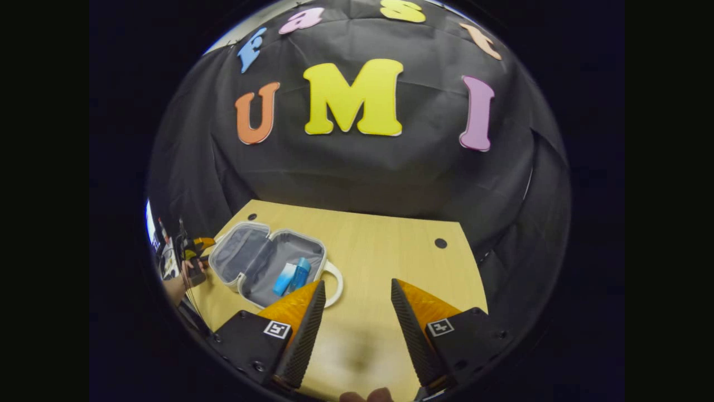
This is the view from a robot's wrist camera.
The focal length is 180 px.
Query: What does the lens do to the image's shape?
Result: The fisheye lens gives a round, distorted view with dark borders.
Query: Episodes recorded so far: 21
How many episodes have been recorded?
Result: 21 episodes
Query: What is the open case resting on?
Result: The open case is on a light wooden table.
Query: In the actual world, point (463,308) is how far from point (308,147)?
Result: About 84.4 centimeters.
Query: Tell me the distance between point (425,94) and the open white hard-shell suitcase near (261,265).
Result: About 81.6 centimeters.
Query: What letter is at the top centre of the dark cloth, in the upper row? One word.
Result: S
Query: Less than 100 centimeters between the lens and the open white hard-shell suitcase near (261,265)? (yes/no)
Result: Yes.
